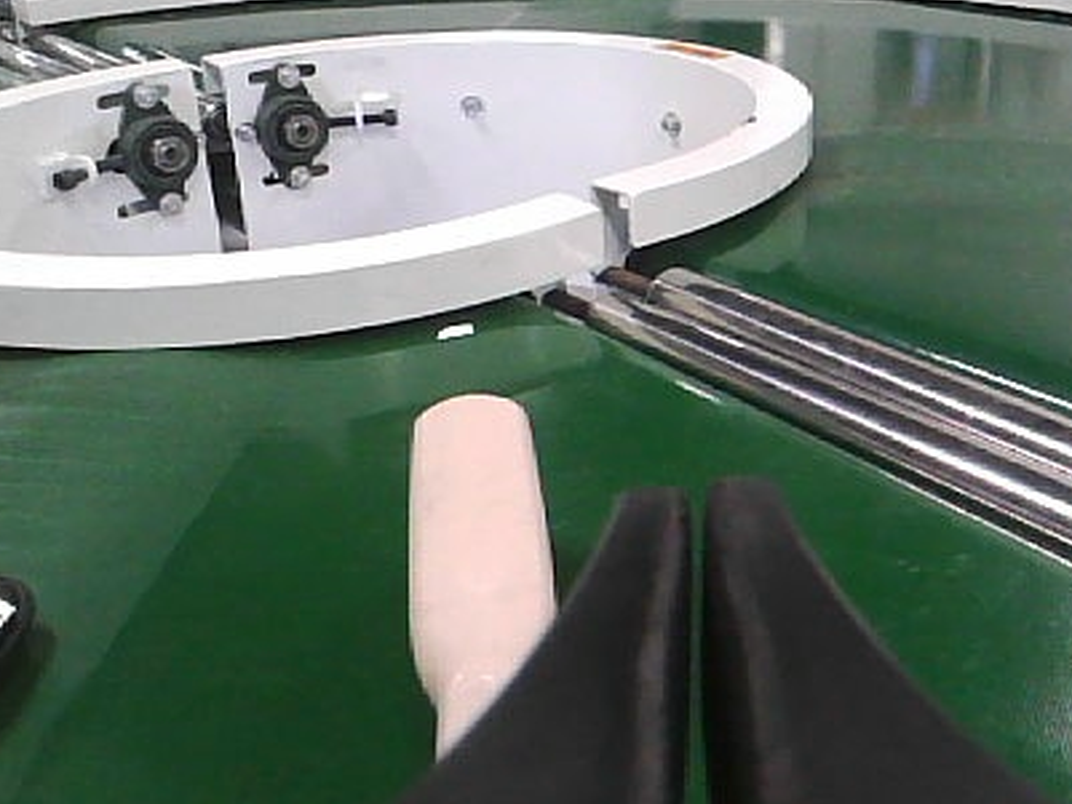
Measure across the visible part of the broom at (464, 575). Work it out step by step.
Actual size ≈ 3.9 cm
Edges: (410, 575), (554, 575)
Size in the image = 554 − 410 = 144 px
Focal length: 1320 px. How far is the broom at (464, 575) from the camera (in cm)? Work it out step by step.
Distance from the camera = focal length × actual size ÷ size in the image = 1320 × 3.9 ÷ 144 = 35.8 cm
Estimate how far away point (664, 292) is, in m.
0.683
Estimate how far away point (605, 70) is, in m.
1.121
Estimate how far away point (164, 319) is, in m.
0.614
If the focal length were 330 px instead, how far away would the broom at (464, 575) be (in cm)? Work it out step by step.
Distance from the camera = focal length × actual size ÷ size in the image = 330 × 3.9 ÷ 144 = 8.9 cm
